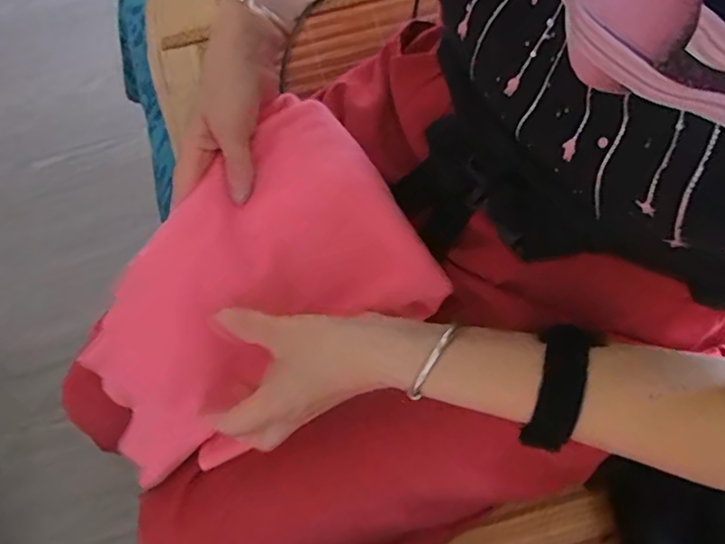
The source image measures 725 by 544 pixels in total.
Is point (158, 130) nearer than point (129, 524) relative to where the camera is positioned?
Yes

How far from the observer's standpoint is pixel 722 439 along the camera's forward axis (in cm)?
25.8

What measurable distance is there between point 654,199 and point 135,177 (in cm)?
106.7

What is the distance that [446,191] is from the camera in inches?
15.46

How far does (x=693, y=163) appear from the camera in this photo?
0.207 metres

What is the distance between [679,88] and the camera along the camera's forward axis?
0.634 ft

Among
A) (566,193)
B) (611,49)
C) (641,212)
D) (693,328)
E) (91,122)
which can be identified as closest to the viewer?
(611,49)

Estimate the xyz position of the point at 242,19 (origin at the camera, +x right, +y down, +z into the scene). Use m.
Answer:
(-0.082, -0.173, 0.377)

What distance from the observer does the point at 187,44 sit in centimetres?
55.4

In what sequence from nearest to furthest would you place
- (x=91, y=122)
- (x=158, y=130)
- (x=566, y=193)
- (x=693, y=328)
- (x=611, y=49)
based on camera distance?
(x=611, y=49) → (x=566, y=193) → (x=693, y=328) → (x=158, y=130) → (x=91, y=122)

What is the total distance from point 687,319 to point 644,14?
0.257 metres

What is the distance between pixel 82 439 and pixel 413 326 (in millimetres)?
935

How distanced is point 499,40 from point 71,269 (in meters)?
0.998

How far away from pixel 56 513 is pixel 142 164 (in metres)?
0.673

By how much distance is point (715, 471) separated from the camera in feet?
0.874

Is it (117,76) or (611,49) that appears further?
(117,76)

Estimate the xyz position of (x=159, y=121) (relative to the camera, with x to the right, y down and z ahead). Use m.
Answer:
(-0.206, -0.153, 0.559)

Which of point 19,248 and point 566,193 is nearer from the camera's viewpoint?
point 566,193

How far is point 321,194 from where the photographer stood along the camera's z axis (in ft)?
1.275

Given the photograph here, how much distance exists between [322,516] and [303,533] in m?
0.024

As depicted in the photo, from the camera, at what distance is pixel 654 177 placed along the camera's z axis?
8.72 inches

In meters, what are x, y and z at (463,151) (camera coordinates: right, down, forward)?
(0.064, -0.077, 0.354)

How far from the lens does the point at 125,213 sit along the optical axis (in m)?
1.088
